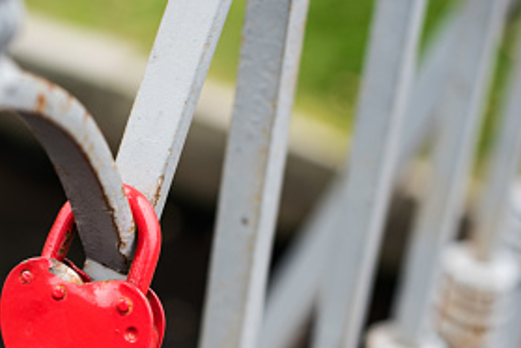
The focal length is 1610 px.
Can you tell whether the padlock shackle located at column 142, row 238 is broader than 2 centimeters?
Yes
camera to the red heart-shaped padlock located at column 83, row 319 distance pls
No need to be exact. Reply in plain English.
Looking through the camera, the red heart-shaped padlock located at column 83, row 319 is about 55 centimeters away.
